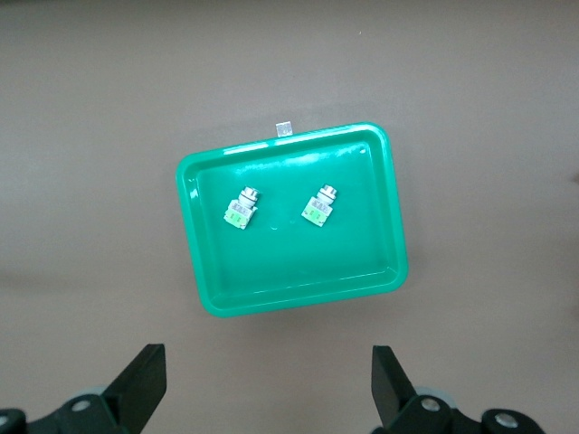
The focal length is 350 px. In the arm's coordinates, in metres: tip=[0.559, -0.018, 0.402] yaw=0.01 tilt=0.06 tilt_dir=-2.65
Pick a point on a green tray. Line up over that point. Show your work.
Green tray: at (298, 262)
Where the gripper would land: (300, 229)
Offset right in the picture: about -0.003 m
Offset up in the picture: about -0.055 m
Picture right, in the arm's axes = (cos(yaw), sin(yaw)) = (cos(0.01), sin(0.01)) = (1.000, 0.010)
Picture up, in the arm's axes = (-sin(yaw), cos(yaw)) = (-0.010, 1.000)
Move = offset right * picture right + offset up * picture up = -0.003 * (1.000, 0.010) + (-0.055) * (-0.010, 1.000) = (-0.002, -0.055) m
Goal = tip + move = (0.559, -0.018) + (-0.002, -0.055) = (0.557, -0.073) m
Length of the move = sqrt((-0.002)^2 + (-0.055)^2) = 0.055 m
Lined up already (within 0.02 m)? 0.055 >= 0.02, so no
